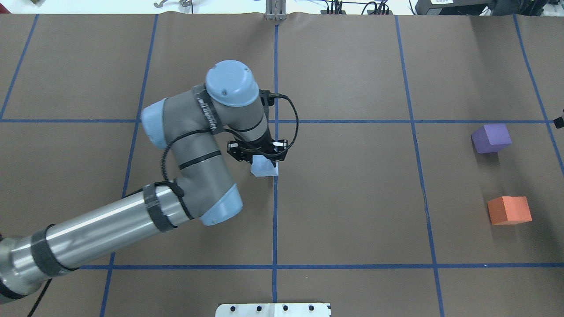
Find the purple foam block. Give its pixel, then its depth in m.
(488, 138), 0.822 m
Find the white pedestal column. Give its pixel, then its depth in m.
(222, 309), 0.710 m
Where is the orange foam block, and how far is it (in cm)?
(515, 210), 75.3 cm
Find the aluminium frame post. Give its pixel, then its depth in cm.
(275, 10), 99.1 cm
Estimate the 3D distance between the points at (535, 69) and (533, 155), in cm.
31.0
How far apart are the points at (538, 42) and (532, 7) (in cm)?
20.7
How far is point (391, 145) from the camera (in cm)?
87.8
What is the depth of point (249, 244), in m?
0.78
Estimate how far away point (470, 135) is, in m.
0.89
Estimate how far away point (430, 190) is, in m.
0.83
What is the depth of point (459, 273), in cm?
76.0
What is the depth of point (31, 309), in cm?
70.8
